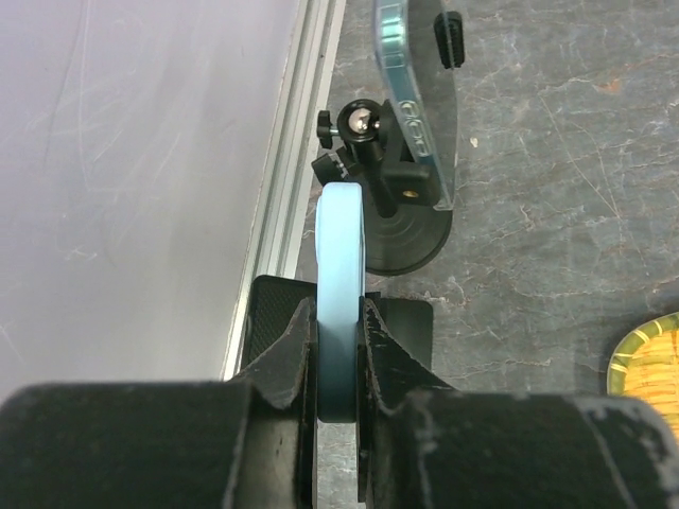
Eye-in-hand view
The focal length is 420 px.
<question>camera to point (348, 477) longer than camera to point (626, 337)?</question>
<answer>Yes</answer>
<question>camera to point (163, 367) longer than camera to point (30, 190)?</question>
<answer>Yes</answer>
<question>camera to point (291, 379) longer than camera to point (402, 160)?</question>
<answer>No</answer>
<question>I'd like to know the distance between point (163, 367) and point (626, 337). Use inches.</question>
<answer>14.2</answer>
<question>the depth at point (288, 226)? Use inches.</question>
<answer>16.5</answer>
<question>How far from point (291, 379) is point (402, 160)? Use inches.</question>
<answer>5.4</answer>
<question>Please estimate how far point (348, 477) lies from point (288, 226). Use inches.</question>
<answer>9.3</answer>
